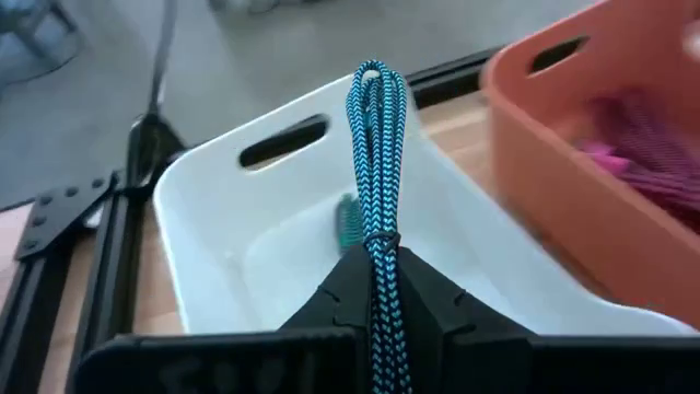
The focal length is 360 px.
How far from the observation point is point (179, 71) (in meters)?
2.107

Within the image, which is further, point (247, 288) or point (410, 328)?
point (247, 288)

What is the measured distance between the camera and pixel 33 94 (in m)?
2.266

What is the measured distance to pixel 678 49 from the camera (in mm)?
210

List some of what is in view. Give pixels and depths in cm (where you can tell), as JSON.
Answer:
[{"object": "white bin", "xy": [219, 208], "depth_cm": 19.9}, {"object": "blue braided cable", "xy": [376, 164]}]

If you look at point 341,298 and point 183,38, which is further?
point 183,38

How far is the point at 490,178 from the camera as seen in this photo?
0.239 m

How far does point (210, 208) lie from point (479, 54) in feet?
0.794

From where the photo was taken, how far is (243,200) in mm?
208

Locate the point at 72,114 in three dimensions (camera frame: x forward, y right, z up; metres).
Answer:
(2.054, -1.645, 0.504)

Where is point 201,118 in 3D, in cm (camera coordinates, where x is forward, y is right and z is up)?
(179.0, -76.8, 41.4)

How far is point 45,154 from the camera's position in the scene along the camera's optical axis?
186.9 cm

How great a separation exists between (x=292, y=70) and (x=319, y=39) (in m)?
0.300

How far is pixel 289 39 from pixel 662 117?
2.160 metres

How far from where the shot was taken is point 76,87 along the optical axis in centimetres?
223.2

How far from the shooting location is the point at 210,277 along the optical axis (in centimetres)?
17.2

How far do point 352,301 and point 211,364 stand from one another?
3.8 centimetres
